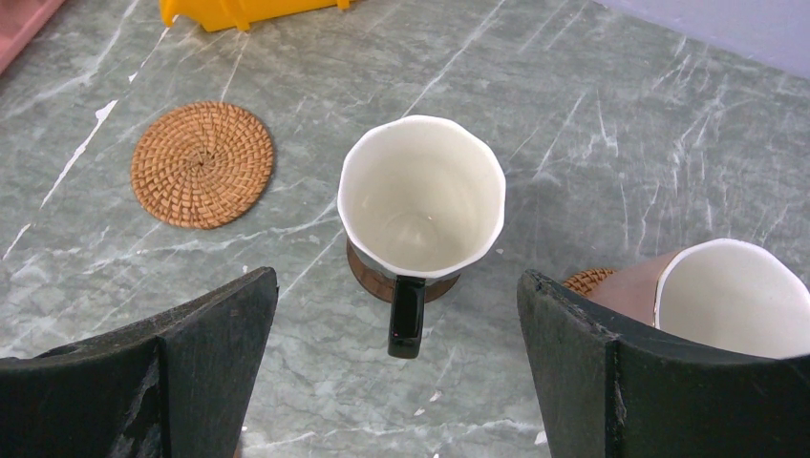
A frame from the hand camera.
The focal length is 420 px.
Which way is the woven coaster at (203, 150) from the fingertips, left or right, and how far?
15.8 cm to the left
Checking: how far is the woven coaster at (203, 150) from my camera right now?
roughly 32.2 cm
